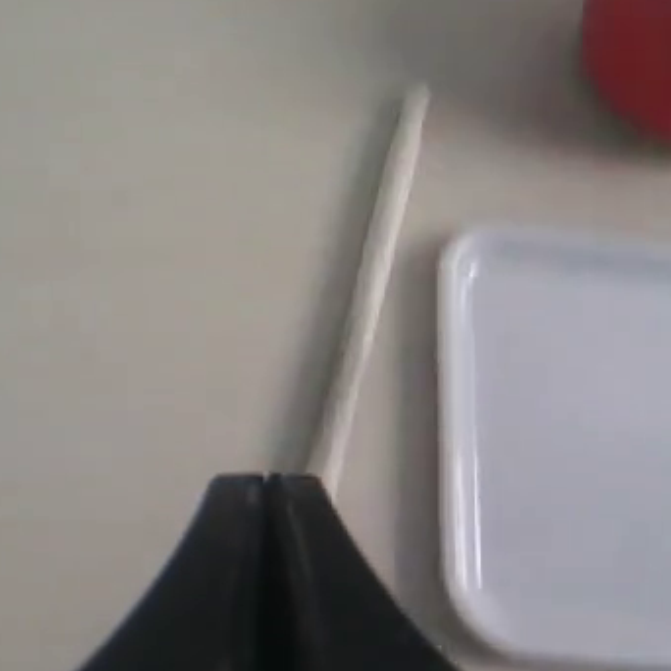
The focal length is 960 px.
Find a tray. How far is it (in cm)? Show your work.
Pixel: (668, 420)
Edge pixels: (668, 248), (668, 670)
Apparent size = 670 - 248 = 422 px
True size ~ 18.6 cm
Depth = focal length * true size / apparent size = 960 * 18.6 / 422 = 42.3 cm
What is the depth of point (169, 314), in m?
0.409
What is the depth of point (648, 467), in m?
0.406
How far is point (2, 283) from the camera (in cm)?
40.5
